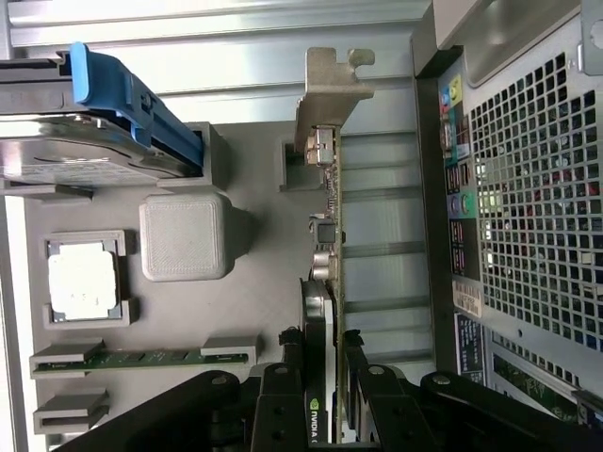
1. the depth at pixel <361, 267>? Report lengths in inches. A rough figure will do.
11
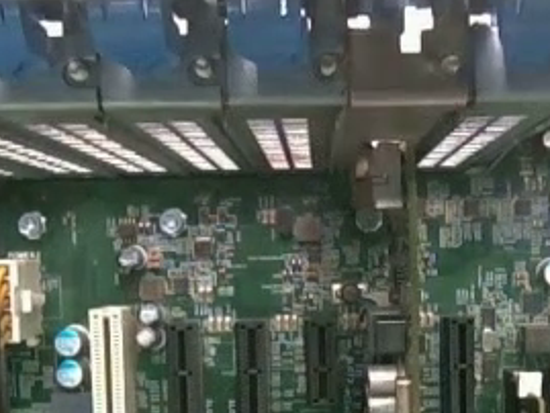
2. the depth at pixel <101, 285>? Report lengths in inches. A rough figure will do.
10
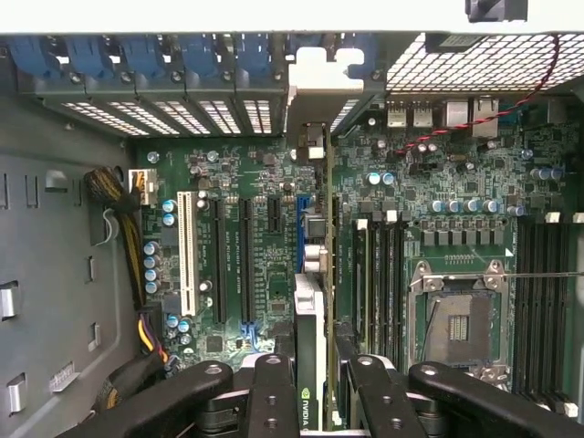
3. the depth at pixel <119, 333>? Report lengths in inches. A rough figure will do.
9
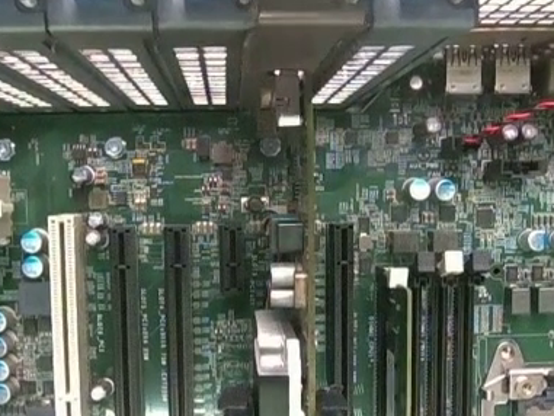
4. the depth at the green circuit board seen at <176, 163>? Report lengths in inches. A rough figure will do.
8
